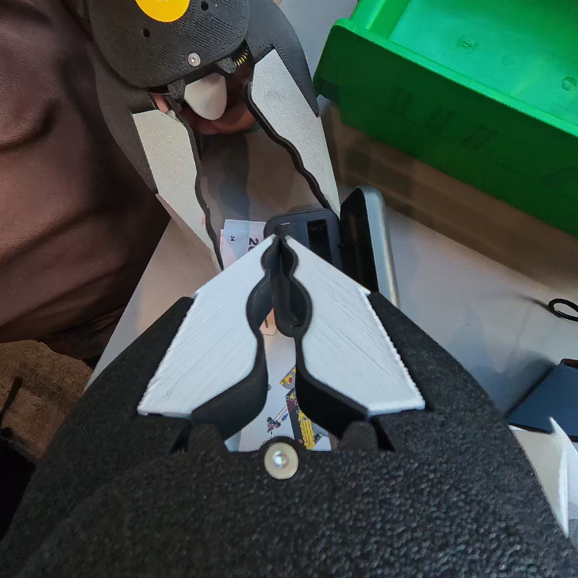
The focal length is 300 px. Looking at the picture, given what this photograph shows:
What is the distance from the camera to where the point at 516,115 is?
0.127 meters

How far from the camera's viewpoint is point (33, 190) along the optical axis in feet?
0.638

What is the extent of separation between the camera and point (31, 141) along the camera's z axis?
0.189 meters

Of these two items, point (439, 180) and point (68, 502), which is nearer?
point (68, 502)

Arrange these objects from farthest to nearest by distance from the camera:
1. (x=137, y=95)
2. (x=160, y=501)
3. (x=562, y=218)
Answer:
(x=562, y=218)
(x=137, y=95)
(x=160, y=501)

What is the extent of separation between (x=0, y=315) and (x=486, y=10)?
0.422m

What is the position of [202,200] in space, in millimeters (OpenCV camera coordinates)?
(-52, -53, 173)

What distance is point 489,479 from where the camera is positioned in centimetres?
5.6

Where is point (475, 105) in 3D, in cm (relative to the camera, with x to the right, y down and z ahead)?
(8.7, -8.6, 13.6)

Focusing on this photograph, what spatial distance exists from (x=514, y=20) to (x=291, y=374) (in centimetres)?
31.0

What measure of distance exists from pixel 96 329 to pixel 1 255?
163mm

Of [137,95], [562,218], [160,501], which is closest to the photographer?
[160,501]

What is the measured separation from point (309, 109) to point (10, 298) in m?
0.242

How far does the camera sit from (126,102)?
142mm

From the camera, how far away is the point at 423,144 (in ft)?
0.638

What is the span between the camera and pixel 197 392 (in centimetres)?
6.8

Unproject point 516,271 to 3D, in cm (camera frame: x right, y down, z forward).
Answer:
(16.4, -1.4, 21.8)

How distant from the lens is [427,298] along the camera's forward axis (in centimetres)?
22.5

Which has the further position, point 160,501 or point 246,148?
point 246,148

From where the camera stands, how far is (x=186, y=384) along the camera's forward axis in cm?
7.0

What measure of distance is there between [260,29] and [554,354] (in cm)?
27.8

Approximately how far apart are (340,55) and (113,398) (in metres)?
0.179
